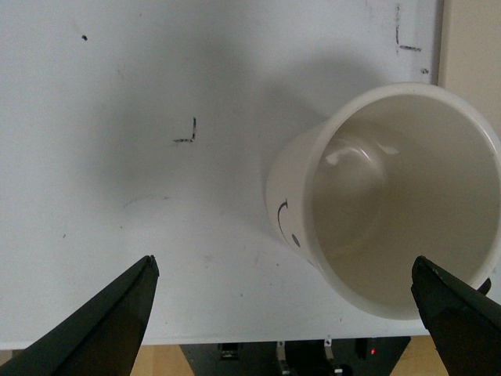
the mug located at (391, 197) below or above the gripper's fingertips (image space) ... Above.
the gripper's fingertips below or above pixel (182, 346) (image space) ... Above.
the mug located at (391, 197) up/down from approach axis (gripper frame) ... Down by 33 mm.
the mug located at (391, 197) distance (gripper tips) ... 129 mm.
